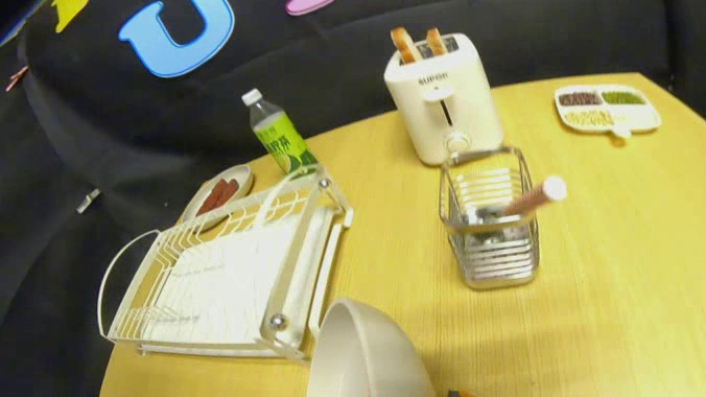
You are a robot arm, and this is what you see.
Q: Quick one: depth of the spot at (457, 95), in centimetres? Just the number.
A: 37.5
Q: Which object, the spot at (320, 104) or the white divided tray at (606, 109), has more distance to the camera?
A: spot at (320, 104)
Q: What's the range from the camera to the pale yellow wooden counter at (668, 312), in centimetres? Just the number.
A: 16.2
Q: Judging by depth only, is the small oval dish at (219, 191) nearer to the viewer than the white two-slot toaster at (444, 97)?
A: No
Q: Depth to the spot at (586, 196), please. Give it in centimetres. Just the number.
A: 29.6
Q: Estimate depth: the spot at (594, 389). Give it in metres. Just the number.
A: 0.154
